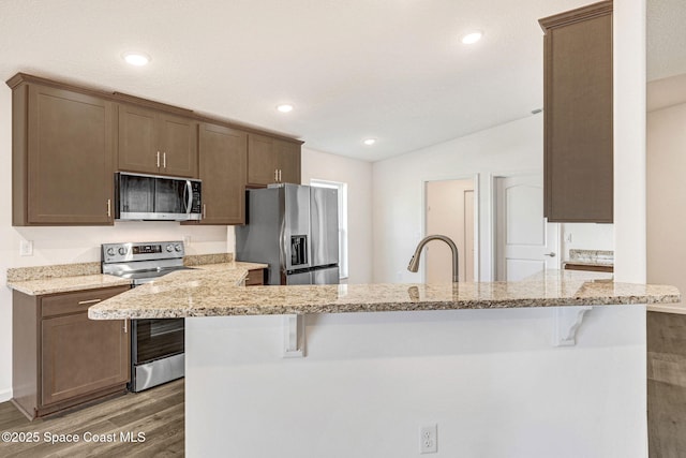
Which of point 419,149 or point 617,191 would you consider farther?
point 419,149

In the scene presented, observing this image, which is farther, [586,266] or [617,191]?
[586,266]

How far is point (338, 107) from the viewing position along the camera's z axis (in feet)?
12.3

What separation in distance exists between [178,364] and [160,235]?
3.93 feet

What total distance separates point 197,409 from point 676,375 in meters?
3.72

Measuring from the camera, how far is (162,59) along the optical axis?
8.21 feet

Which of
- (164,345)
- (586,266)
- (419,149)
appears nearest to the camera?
(164,345)

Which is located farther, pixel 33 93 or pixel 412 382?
pixel 33 93

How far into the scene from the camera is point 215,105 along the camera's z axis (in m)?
3.40

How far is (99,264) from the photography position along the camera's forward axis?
10.3 ft

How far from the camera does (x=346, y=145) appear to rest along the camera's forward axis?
514 centimetres

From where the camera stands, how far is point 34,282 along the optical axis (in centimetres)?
271

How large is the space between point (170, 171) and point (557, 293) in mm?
3127

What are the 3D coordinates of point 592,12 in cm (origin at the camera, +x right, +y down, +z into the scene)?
(119, -103, 183)

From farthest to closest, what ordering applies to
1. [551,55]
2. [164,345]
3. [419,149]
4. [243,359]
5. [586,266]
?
[419,149]
[586,266]
[164,345]
[551,55]
[243,359]

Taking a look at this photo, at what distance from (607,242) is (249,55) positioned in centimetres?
448

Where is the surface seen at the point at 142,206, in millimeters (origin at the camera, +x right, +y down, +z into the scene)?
(-1648, -185, 3150)

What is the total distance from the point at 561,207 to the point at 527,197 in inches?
132

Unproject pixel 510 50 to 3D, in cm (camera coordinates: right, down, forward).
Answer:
(127, -135, 292)

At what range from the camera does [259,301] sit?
116cm

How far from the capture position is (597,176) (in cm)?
181

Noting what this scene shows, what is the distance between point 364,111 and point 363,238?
105 inches

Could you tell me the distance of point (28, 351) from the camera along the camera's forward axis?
8.36 ft
